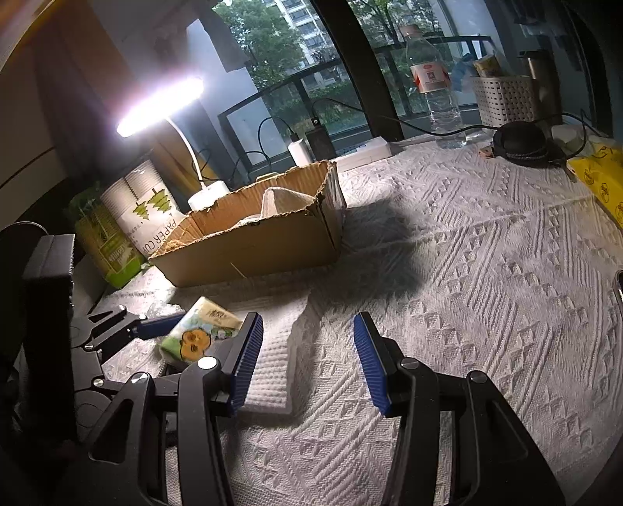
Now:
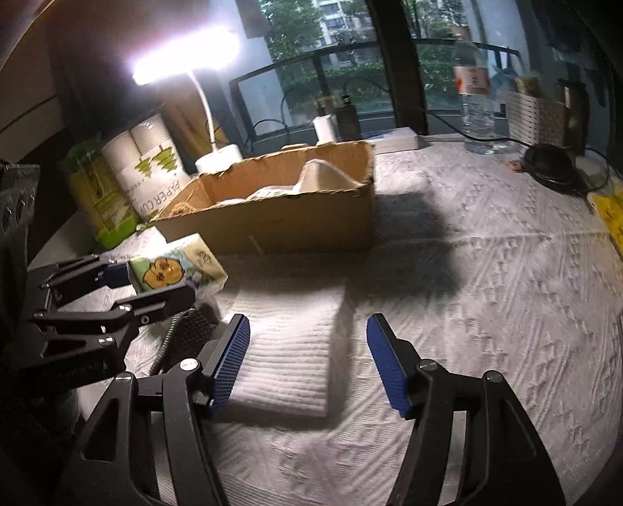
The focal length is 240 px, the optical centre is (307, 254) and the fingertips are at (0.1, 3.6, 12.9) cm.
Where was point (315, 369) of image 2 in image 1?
[277, 371]
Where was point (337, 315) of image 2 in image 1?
[299, 323]
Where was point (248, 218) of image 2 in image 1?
[224, 248]
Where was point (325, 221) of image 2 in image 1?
[288, 241]
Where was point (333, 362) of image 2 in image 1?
[298, 365]
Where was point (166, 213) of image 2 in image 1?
[162, 250]
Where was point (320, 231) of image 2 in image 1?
[286, 250]
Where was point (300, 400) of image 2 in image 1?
[266, 399]
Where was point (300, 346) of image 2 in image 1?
[266, 352]
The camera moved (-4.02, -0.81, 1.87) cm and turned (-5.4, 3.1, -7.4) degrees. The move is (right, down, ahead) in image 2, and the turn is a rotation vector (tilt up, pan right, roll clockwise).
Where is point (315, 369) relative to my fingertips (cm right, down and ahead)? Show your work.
Match in image 1: (277, 371)
Lens distortion: too large to triangulate
Depth by eye ≈ 12.8 cm
Right of the camera ≈ 0.5 cm
Down from the camera ≈ 6.6 cm
Offset = (right, down, depth) - fingertips = (0.5, 6.6, 12.8) - (0.1, 3.6, 12.9) = (0.4, 3.0, -0.1) cm
Between the fingers? no
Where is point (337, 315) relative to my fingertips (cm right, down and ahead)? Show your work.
Match in image 1: (299, 323)
Lens distortion: small
Corrected for the turn = (299, 323) rotated by (5.4, -3.1, 7.4) degrees = (279, 297)
Disparity in x = 279 - 337 = -58 px
Pixels from centre = 279 - 307 = -28 px
Depth = (focal length · move right - pixels from centre · move ahead) / disparity = (240 · (-4.02) - (-28) · 1.87) / (-58) = (-964.8 - (-52.36)) / (-58) = -912.44 / (-58) = 15.7 cm
Right of the camera = (x - centre x) · depth / focal length = (337 - 307) · 15.7 / 240 = 2.0 cm
Down from the camera = (y - centre y) · depth / focal length = (315 - 254) · 15.7 / 240 = 4.0 cm
Offset = (right, down, depth) - fingertips = (2.0, 4.0, 15.7) - (0.1, 3.6, 12.9) = (1.9, 0.4, 2.8) cm
Between the fingers? no
